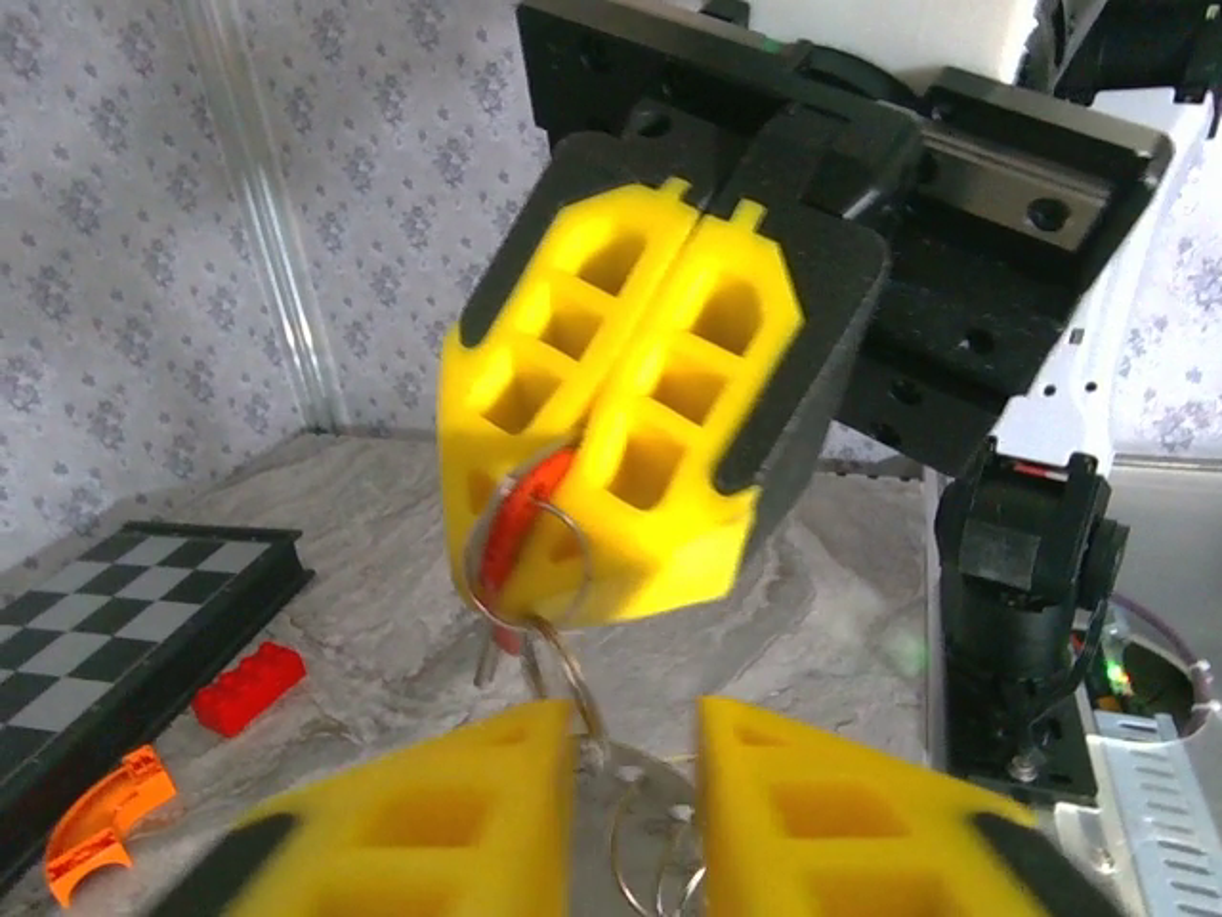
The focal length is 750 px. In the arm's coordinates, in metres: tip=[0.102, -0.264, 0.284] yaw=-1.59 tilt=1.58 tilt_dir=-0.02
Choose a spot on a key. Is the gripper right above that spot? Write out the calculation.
Key: at (501, 532)
Spot straight below the gripper: below the picture
Error right in the picture ≈ -0.016 m
Error up in the picture ≈ 0.017 m
Picture right, in the arm's axes = (cos(yaw), sin(yaw)) = (cos(-1.59), sin(-1.59)) = (-0.019, -1.000)
Picture up, in the arm's axes = (-sin(yaw), cos(yaw)) = (1.000, -0.019)
Move = error right * picture right + error up * picture up = -0.016 * (-0.019, -1.000) + 0.017 * (1.000, -0.019) = (0.017, 0.016) m
Goal = tip + move = (0.102, -0.264) + (0.017, 0.016) = (0.119, -0.248) m
Length of the move = sqrt(0.017^2 + 0.016^2) = 0.023 m
Lined up (within 0.02 m)? 0.023 >= 0.02, so no
